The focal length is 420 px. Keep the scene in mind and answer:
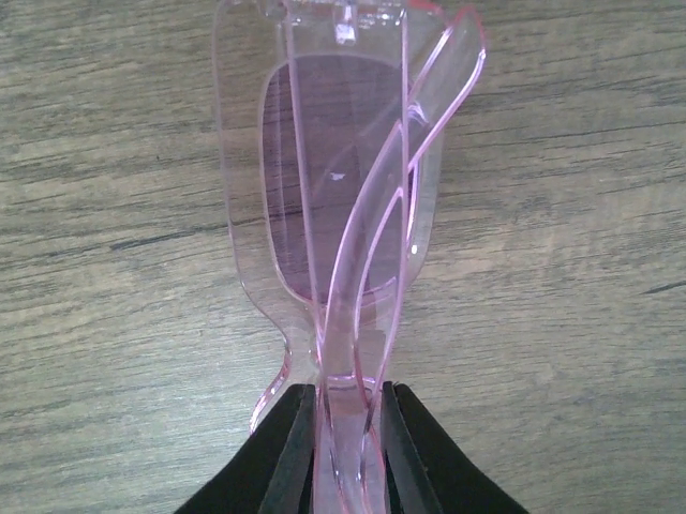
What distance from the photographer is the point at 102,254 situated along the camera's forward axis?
0.142 metres

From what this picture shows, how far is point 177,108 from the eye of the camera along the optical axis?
13.2 centimetres

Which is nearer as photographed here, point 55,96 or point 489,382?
point 55,96

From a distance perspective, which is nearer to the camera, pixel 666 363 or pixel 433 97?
pixel 433 97

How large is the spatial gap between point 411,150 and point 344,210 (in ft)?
0.096

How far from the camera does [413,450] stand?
6.5cm

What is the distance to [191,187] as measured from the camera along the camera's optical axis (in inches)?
5.42

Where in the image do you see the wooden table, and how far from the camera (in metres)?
(108, 161), 0.135 metres

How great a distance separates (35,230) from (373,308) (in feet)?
0.386

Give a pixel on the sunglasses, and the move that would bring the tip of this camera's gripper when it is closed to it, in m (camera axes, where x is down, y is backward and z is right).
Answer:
[343,193], offset (-0.056, -0.045, -0.001)

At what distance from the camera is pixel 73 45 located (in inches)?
4.96

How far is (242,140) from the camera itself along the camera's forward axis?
0.440 feet

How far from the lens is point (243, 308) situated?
14.8cm

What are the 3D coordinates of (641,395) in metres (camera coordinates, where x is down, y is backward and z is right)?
(0.055, -0.163, 0.118)

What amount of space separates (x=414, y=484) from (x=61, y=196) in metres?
0.138

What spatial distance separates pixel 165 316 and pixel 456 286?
104 mm

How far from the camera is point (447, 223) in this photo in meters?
0.144

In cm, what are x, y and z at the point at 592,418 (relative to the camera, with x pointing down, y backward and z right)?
(6.4, -16.5, 10.0)

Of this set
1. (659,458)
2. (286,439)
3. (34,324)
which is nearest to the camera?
(286,439)
